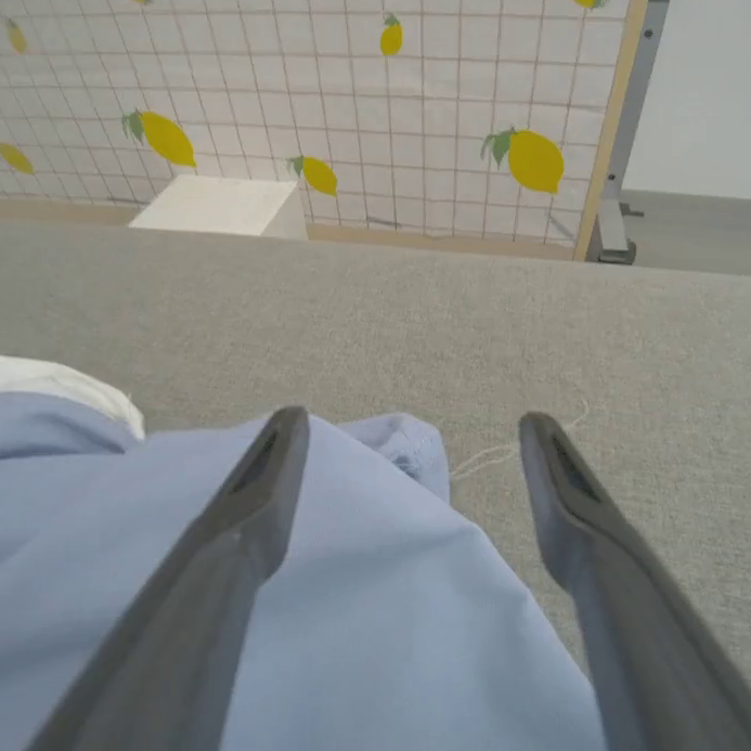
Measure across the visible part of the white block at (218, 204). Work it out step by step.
Real size ≈ 24.0 cm
Edge pixels: (153, 200), (303, 211)
Size in pixels = √((303 − 153)² + (211 − 200)²) = 150 px
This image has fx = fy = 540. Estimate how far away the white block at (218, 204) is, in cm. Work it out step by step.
Depth = focal length × real size ÷ size in pixels = 540 × 24.0 ÷ 150 = 86.4 cm
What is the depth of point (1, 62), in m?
0.824
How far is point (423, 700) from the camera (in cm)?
15.7
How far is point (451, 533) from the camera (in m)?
0.184
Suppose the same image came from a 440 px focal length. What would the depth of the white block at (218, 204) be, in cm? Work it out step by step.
Depth = focal length × real size ÷ size in pixels = 440 × 24.0 ÷ 150 = 70.4 cm
